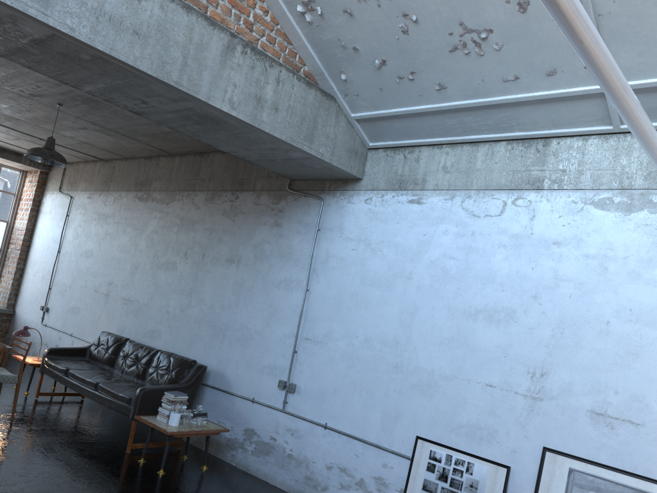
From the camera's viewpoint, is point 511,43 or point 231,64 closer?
point 511,43

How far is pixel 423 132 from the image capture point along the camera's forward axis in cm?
567

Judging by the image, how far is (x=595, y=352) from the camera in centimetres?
437

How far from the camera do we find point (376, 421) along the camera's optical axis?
5494 millimetres

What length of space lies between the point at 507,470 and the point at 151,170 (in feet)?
22.8

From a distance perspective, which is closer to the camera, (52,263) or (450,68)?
(450,68)

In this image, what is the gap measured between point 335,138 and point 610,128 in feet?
8.35

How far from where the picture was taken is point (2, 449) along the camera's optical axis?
5696 millimetres

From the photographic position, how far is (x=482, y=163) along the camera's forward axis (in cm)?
533

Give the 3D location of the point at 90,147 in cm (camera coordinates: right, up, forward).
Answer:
(-399, 165, 954)

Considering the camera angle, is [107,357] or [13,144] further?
[13,144]

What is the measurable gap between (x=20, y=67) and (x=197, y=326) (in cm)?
367

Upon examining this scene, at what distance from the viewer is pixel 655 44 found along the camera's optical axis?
3882mm

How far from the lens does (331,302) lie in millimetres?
6161

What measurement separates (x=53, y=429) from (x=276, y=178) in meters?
3.99

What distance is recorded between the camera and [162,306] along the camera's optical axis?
818 centimetres

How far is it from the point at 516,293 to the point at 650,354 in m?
1.11

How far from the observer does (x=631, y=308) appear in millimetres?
4271

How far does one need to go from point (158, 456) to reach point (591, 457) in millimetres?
4515

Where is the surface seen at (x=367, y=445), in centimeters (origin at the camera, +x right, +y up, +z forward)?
(38, -193, 550)

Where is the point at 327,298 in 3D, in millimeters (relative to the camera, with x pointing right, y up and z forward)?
(-11, -564, 6208)

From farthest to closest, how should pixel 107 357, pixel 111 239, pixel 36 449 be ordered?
pixel 111 239 → pixel 107 357 → pixel 36 449

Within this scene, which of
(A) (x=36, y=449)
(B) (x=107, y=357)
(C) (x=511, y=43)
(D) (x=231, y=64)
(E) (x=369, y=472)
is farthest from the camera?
(B) (x=107, y=357)
